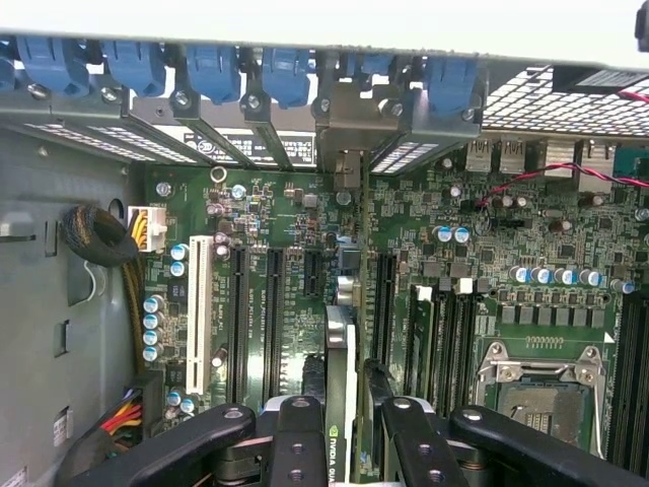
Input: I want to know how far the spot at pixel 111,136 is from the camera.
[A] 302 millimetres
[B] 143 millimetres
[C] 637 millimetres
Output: [B]
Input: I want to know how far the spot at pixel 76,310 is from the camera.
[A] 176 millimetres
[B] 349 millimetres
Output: [A]
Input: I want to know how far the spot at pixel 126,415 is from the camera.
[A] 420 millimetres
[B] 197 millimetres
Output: [B]
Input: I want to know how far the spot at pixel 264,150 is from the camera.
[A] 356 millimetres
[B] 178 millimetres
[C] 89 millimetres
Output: [B]
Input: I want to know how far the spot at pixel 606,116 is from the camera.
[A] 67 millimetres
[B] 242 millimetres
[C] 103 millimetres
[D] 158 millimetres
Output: [D]
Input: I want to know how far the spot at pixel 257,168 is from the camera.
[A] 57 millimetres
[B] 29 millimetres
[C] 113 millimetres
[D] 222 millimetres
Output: [D]
